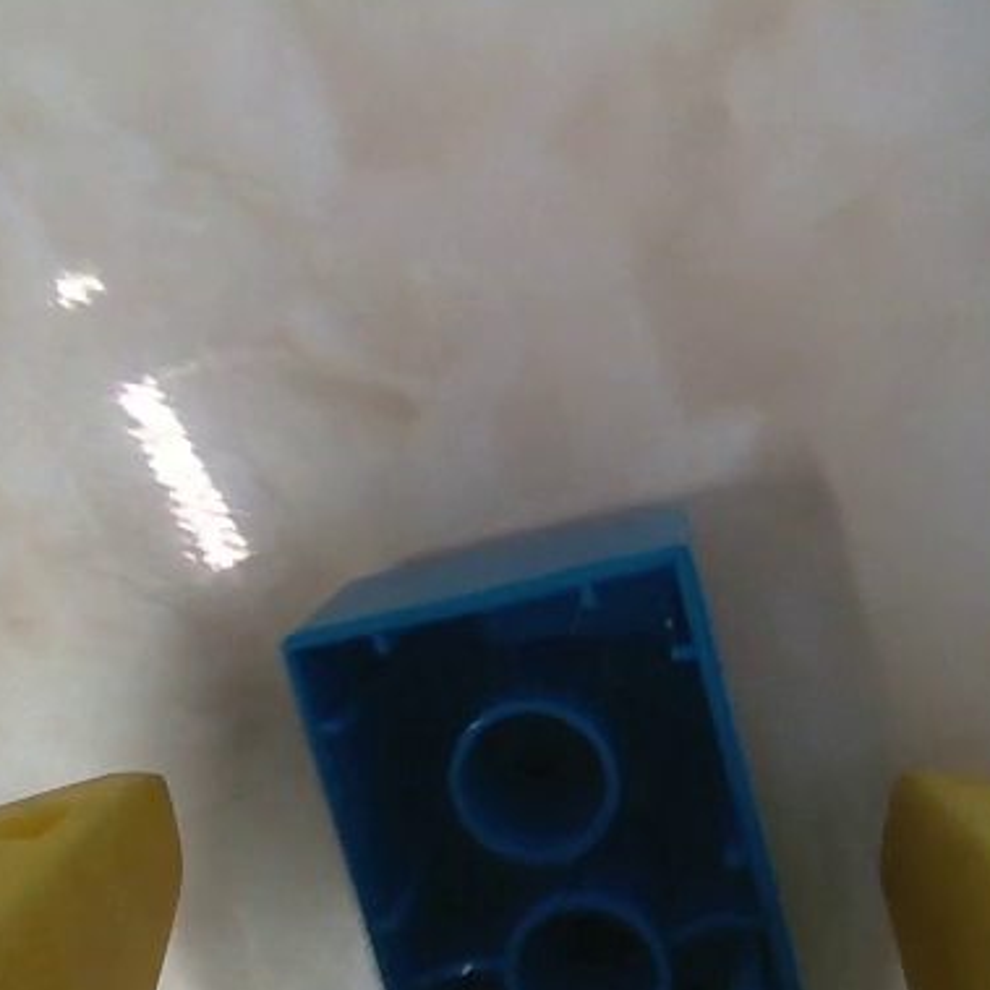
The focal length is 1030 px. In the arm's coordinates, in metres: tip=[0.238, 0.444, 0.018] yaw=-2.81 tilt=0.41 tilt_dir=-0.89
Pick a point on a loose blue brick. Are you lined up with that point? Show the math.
Loose blue brick: pixel (552, 821)
Going straight down, the gripper lands at: (532, 825)
Gap right in the picture ≈ 0.003 m
Gap up in the picture ≈ 0.005 m
Picture right, in the arm's axes = (cos(yaw), sin(yaw)) = (cos(-2.81), sin(-2.81)) = (-0.946, -0.326)
Picture up, in the arm's axes = (-sin(yaw), cos(yaw)) = (0.326, -0.946)
Move = gap right × picture right + gap up × picture up = 0.003 × (-0.946, -0.326) + 0.005 × (0.326, -0.946) = (-0.001, -0.006) m
Target = tip + move = (0.238, 0.444) + (-0.001, -0.006) = (0.237, 0.438) m
Distance to move = √((-0.001)² + (-0.006)²) = 0.006 m
Lined up (within 0.02 m)? 0.006 < 0.02, so yes
